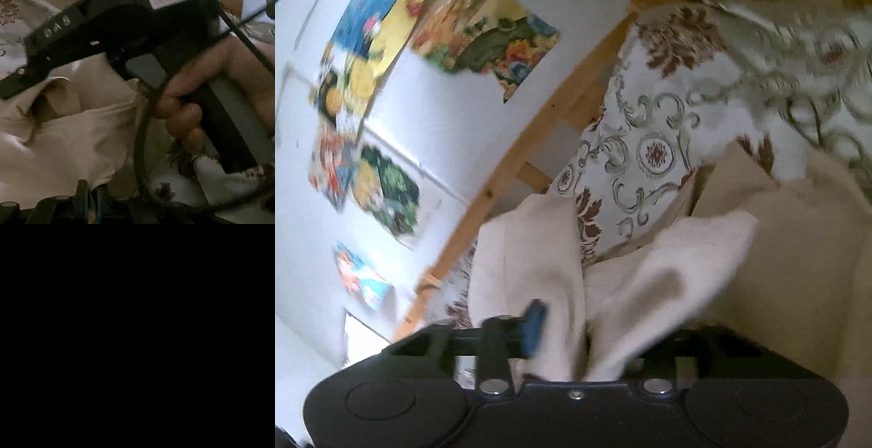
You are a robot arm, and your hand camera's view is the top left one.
Query: I'd like the distance from the camera to the spot at pixel (242, 145).
Result: About 14.9 cm.
Query: I'd like the distance from the camera to the spot at pixel (180, 66).
Result: About 15.7 cm.
Query: I'd like the distance from the camera to the spot at pixel (230, 87).
Result: About 16.0 cm.
Query: I'd like the distance from the camera to the spot at pixel (93, 45).
Result: About 15.9 cm.
Query: I'd like the distance from the camera to the spot at pixel (198, 83).
Result: About 15.8 cm.
